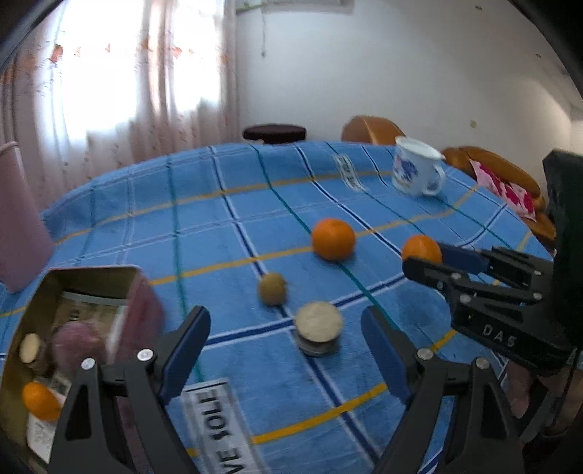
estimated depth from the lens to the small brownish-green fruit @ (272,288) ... 18 cm
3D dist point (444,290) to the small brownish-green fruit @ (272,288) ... 13 cm
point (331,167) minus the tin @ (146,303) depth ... 24 cm
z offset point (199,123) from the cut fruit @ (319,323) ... 148 cm
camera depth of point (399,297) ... 19 cm
